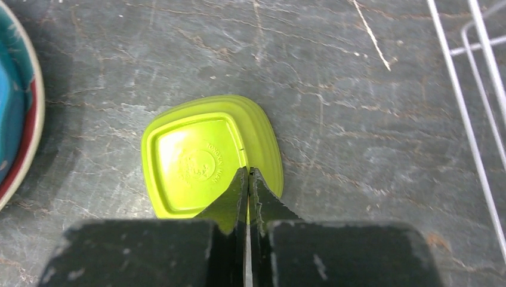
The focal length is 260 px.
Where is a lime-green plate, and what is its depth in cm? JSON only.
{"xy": [209, 137], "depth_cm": 15.7}
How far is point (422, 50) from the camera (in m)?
0.199
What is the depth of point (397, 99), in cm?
19.8
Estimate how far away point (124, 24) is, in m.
0.212
